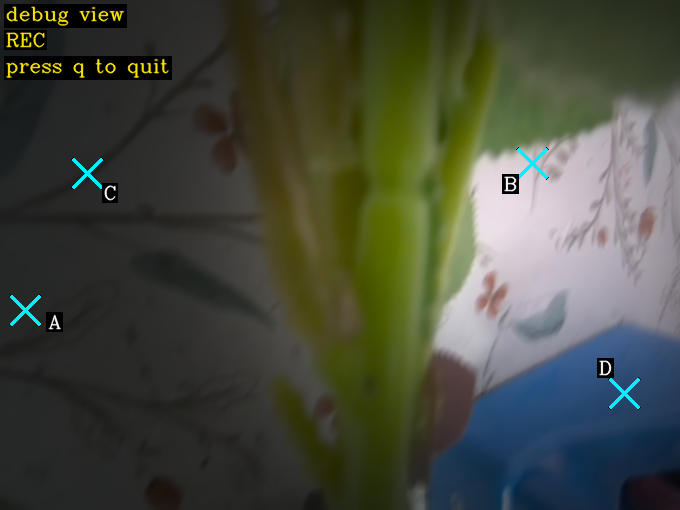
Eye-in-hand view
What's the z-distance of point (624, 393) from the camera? approx. 12.0 cm
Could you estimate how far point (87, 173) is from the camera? approx. 7.1 cm
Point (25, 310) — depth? approx. 6.8 cm
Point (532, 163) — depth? approx. 12.4 cm
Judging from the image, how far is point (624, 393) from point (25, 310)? approx. 15.6 cm
